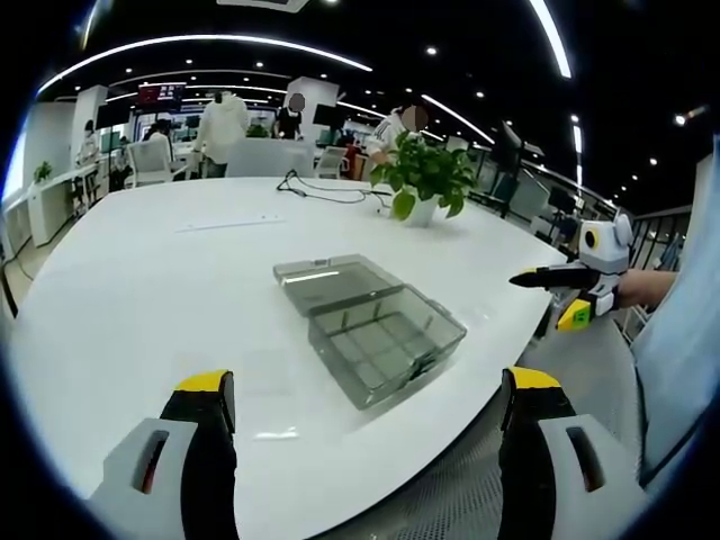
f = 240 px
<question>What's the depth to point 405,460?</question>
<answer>The camera sees point 405,460 at a depth of 6.3 inches.</answer>
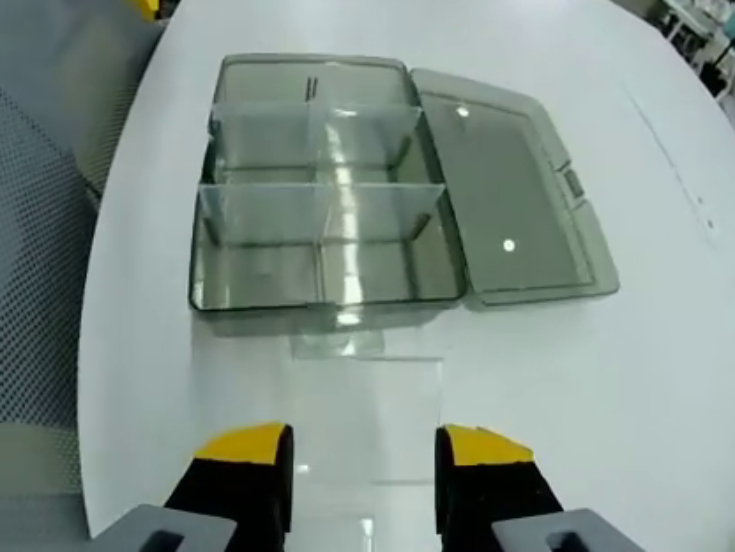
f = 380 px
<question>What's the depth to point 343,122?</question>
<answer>The camera sees point 343,122 at a depth of 7.5 inches.</answer>
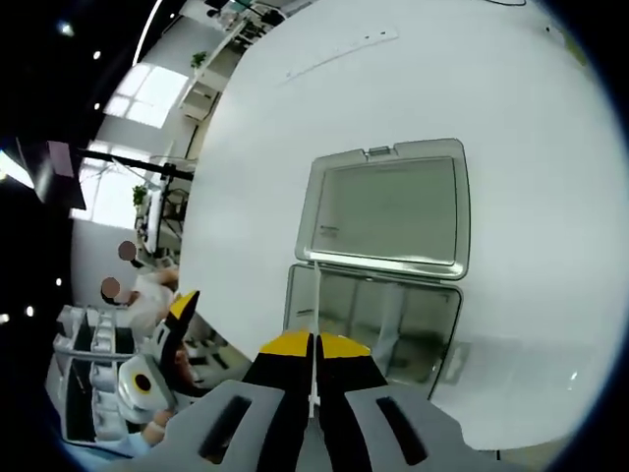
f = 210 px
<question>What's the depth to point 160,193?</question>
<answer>The camera sees point 160,193 at a depth of 23.9 inches.</answer>
